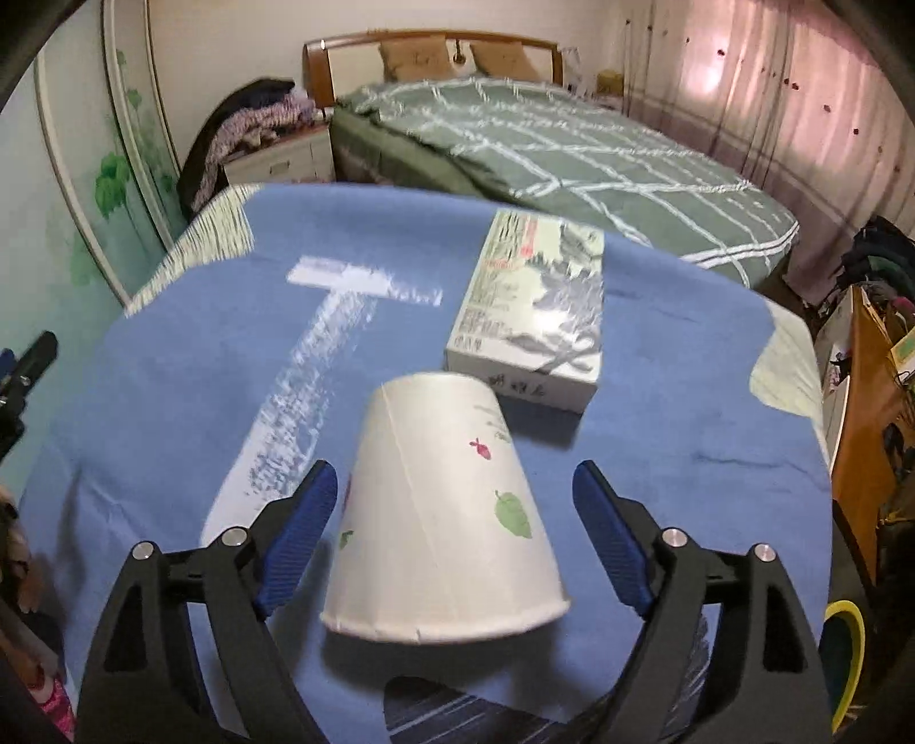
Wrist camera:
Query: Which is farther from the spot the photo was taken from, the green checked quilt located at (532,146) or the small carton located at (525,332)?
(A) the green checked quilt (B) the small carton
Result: (A)
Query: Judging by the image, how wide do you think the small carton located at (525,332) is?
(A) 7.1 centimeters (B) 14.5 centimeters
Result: (A)
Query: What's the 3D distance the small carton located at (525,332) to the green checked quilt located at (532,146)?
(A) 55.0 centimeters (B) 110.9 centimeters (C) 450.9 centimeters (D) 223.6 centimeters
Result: (B)
